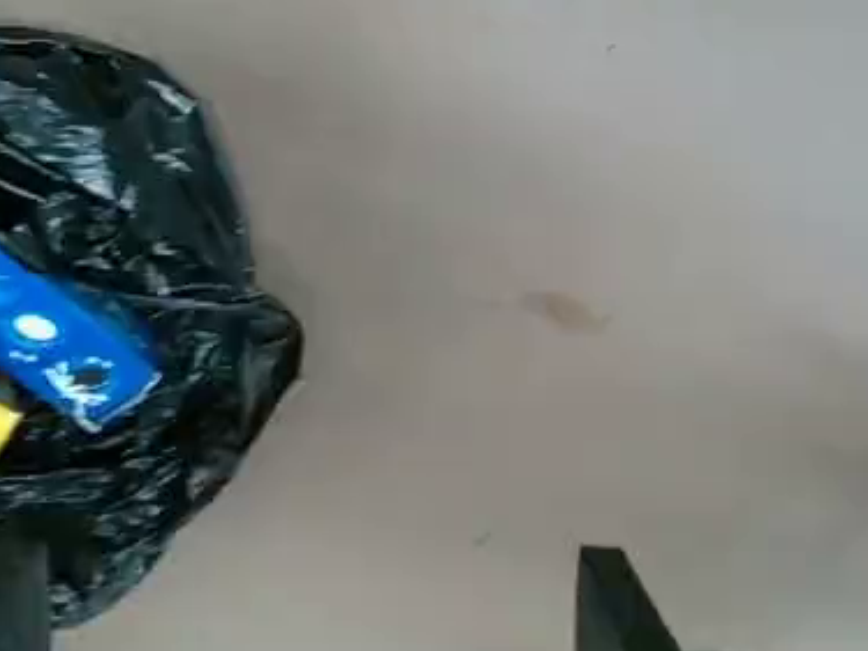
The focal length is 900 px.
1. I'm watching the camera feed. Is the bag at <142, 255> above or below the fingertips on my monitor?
Above
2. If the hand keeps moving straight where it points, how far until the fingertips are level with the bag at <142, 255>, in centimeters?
Approximately 31.1cm
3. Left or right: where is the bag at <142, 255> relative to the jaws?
Left
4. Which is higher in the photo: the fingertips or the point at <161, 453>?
The point at <161, 453>
